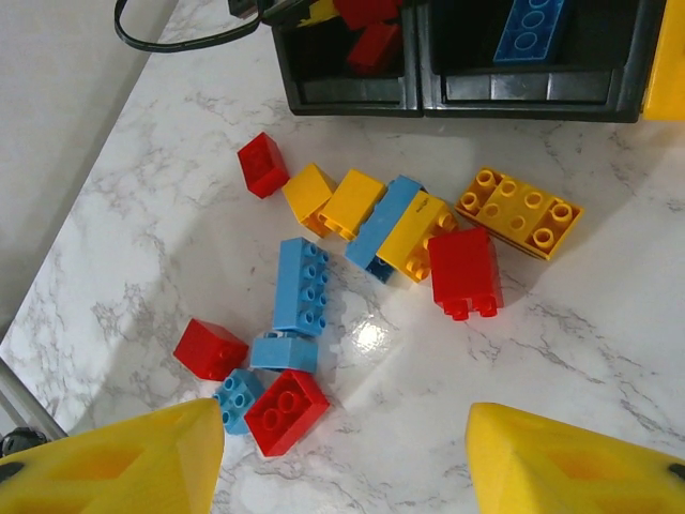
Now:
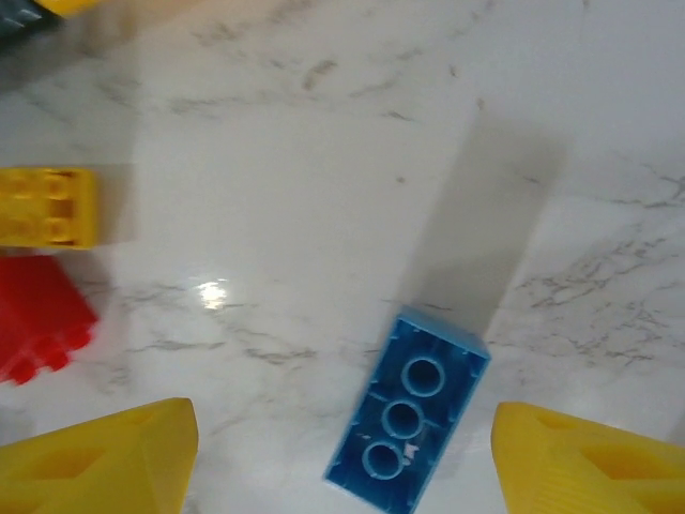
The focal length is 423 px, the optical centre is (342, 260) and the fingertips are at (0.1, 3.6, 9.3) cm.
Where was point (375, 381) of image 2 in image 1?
out of view
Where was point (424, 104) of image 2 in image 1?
out of view
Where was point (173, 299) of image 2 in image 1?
[576, 327]
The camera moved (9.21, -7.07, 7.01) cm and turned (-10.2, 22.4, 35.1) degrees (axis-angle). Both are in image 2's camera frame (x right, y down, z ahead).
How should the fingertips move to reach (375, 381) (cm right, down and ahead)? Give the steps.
Match in image 1: out of view, so can't triangulate
Estimated depth ≈ 13.7 cm
Right of the camera = (x − centre x) × depth ÷ focal length = (375 − 342) × 13.7 ÷ 423 = 1.1 cm
Down from the camera = (y − centre y) × depth ÷ focal length = (381 − 260) × 13.7 ÷ 423 = 3.9 cm
From the fingertips = (right, down, depth) − fingertips = (1.1, 3.9, 13.7) − (0.1, 3.6, 9.3) = (1.0, 0.3, 4.4) cm
Between the fingers? no
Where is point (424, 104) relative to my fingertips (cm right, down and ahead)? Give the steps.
Match in image 1: out of view, so can't triangulate
Estimated depth ≈ 14.9 cm
Right of the camera = (x − centre x) × depth ÷ focal length = (424 − 342) × 14.9 ÷ 423 = 2.9 cm
Down from the camera = (y − centre y) × depth ÷ focal length = (104 − 260) × 14.9 ÷ 423 = -5.5 cm
From the fingertips = (right, down, depth) − fingertips = (2.9, -5.5, 14.9) − (0.1, 3.6, 9.3) = (2.8, -9.1, 5.6) cm
Between the fingers? no
